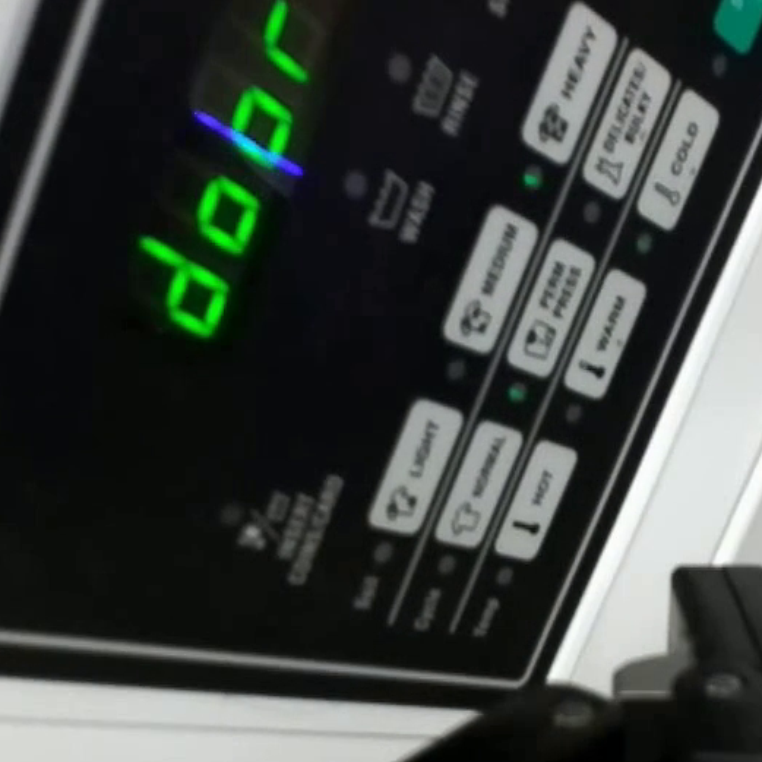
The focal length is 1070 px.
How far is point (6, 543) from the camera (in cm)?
14.8
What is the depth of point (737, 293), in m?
0.224
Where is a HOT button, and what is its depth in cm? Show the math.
Pixel: (536, 502)
Edge pixels: (512, 558), (560, 444)
Span in pixels = √((560 - 512)² + (558 - 444)²) = 124 px
Real span ≈ 2.4 cm
Depth = focal length × real span / span in pixels = 1070 × 2.4 / 124 = 20.7 cm
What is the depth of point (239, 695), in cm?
18.0
